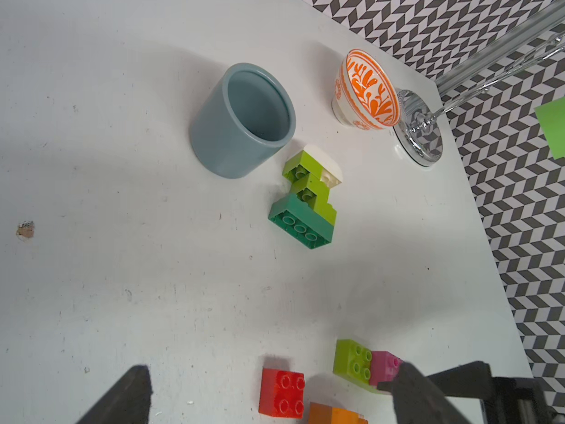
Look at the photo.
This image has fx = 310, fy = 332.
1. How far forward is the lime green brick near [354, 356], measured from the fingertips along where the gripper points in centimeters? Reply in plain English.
The fingertips would draw even with the lime green brick near [354, 356] after a forward move of 14.6 cm.
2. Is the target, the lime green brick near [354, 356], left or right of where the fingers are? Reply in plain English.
With respect to the fingers, the lime green brick near [354, 356] is located on the right.
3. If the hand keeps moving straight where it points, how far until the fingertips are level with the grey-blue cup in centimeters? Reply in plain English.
The approach depth from the fingertips to the grey-blue cup is about 24.3 cm.
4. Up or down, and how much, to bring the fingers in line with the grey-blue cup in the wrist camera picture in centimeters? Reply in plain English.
In the wrist view, the vertical jog that puts the tool tip in line with the grey-blue cup is 1.2 cm up.
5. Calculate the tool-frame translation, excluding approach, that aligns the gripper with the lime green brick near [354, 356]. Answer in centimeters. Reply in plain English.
The sideways and vertical offset from the gripper's axis to the lime green brick near [354, 356] is 9.7 cm to the right and 18.6 cm down.
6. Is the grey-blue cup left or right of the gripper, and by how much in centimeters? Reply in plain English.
To be in line with the grey-blue cup, the fingertips should slide 0.3 cm to the right.
